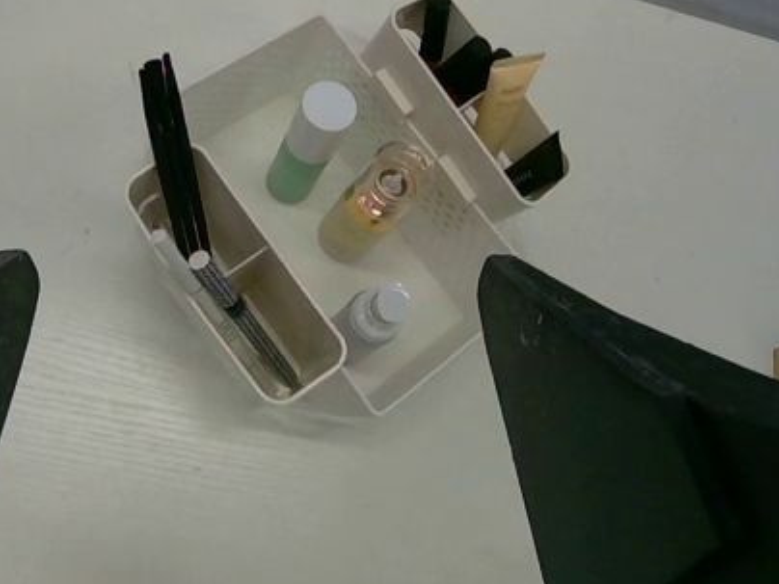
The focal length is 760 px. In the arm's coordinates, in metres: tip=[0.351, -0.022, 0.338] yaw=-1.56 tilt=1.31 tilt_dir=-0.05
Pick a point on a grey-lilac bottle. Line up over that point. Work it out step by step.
Grey-lilac bottle: pixel (375, 315)
Where the gripper would land: (163, 431)
Gap right in the picture ≈ 0.098 m
Gap up in the picture ≈ 0.049 m
Picture right, in the arm's axes = (cos(yaw), sin(yaw)) = (cos(-1.56), sin(-1.56)) = (0.011, -1.000)
Picture up, in the arm's axes = (-sin(yaw), cos(yaw)) = (1.000, 0.011)
Move = gap right × picture right + gap up × picture up = 0.098 × (0.011, -1.000) + 0.049 × (1.000, 0.011) = (0.050, -0.097) m
New position = tip + move = (0.351, -0.022) + (0.050, -0.097) = (0.401, -0.119) m
Length of the move = √(0.050² + (-0.097)²) = 0.109 m
Lined up before the move (within 0.02 m)? 0.109 ≥ 0.02, so no
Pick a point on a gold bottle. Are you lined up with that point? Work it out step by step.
Gold bottle: pixel (375, 205)
Where the gripper would land: (163, 431)
Gap right in the picture ≈ 0.101 m
Gap up in the picture ≈ 0.111 m
Picture right, in the arm's axes = (cos(yaw), sin(yaw)) = (cos(-1.56), sin(-1.56)) = (0.011, -1.000)
Picture up, in the arm's axes = (-sin(yaw), cos(yaw)) = (1.000, 0.011)
Move = gap right × picture right + gap up × picture up = 0.101 × (0.011, -1.000) + 0.111 × (1.000, 0.011) = (0.112, -0.100) m
New position = tip + move = (0.351, -0.022) + (0.112, -0.100) = (0.463, -0.122) m
Length of the move = √(0.112² + (-0.100)²) = 0.150 m
Lined up (within 0.02 m)? 0.150 ≥ 0.02, so no
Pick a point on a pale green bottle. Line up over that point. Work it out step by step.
Pale green bottle: pixel (307, 149)
Where the gripper would land: (163, 431)
Gap right in the picture ≈ 0.064 m
Gap up in the picture ≈ 0.141 m
Picture right, in the arm's axes = (cos(yaw), sin(yaw)) = (cos(-1.56), sin(-1.56)) = (0.011, -1.000)
Picture up, in the arm's axes = (-sin(yaw), cos(yaw)) = (1.000, 0.011)
Move = gap right × picture right + gap up × picture up = 0.064 × (0.011, -1.000) + 0.141 × (1.000, 0.011) = (0.142, -0.062) m
New position = tip + move = (0.351, -0.022) + (0.142, -0.062) = (0.493, -0.084) m
Length of the move = √(0.142² + (-0.062)²) = 0.155 m
Lined up before the move (within 0.02 m)? 0.155 ≥ 0.02, so no
